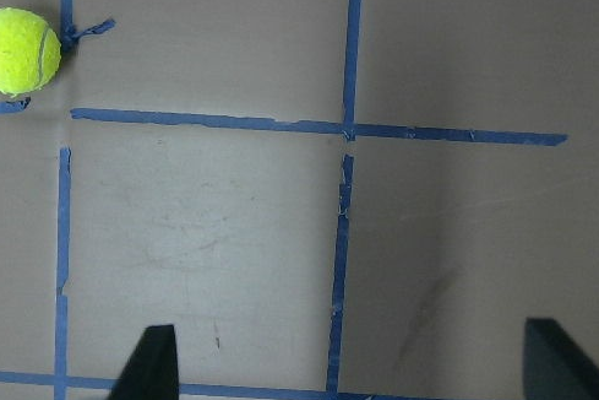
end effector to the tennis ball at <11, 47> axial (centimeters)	26.5
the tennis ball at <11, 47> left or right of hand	left
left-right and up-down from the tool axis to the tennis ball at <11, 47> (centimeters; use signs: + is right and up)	-22.7, 9.0
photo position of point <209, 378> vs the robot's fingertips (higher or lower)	lower
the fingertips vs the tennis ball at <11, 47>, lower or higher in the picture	lower
